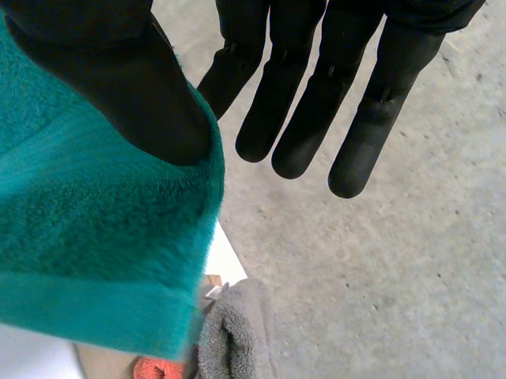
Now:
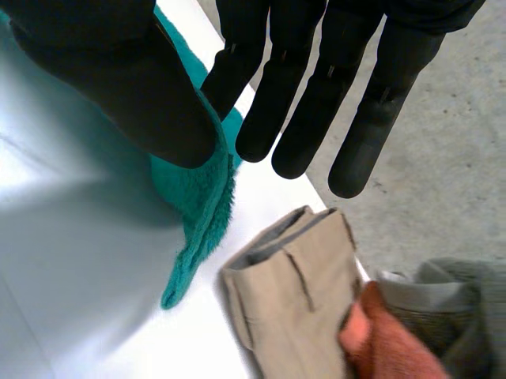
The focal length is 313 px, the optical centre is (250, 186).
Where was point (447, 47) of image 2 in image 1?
hidden
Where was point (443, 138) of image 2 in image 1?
[307, 179]
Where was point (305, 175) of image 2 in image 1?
hidden
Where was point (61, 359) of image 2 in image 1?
out of view
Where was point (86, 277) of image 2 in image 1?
out of view
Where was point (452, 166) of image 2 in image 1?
[313, 202]
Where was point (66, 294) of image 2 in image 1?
out of view
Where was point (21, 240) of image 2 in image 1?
out of view
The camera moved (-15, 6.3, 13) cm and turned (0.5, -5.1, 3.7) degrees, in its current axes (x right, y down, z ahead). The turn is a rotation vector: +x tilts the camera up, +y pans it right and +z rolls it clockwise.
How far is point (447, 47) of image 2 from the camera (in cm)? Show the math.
In image 1: hidden, so can't triangulate
Depth ≈ 50.5 cm
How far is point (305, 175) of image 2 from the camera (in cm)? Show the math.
In image 1: hidden, so can't triangulate
Depth ≈ 62.4 cm
